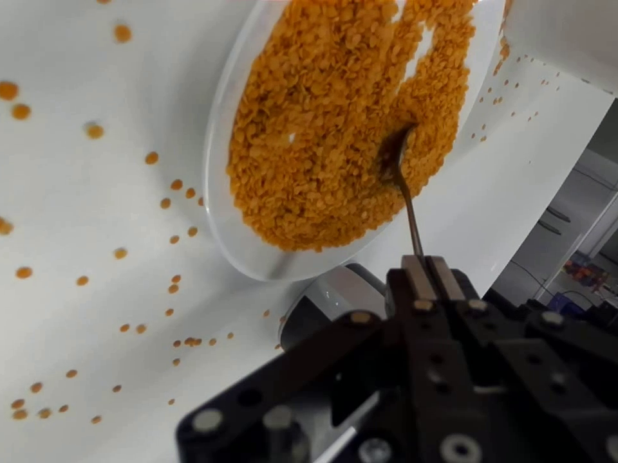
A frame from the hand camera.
- Give me the range from the camera to point [550, 249]. Use a full sentence.
- The depth of point [550, 249] is 2349 millimetres.
- Depth of point [548, 242] from the viewer? Use a full sentence.
- The scene depth at point [548, 242] is 2343 millimetres.
- Which is the far one, point [498, 236] or point [431, 372]? Use a full sentence.
- Comparing how far point [498, 236] and point [431, 372] are from the camera, the farther is point [498, 236].
- Estimate the distance between the camera and point [203, 231]. Use a full sentence.
- The camera sees point [203, 231] at a depth of 194 millimetres.
- If you stretched a string from point [44, 220] straight to point [431, 372], how long would it be? Use a full sentence.
- Measured in 3D, the distance from point [44, 220] to point [431, 372] is 123 millimetres.
- Checking: how far is point [44, 220] from my camera right now? Use a full sentence.
- Point [44, 220] is at a depth of 142 millimetres.
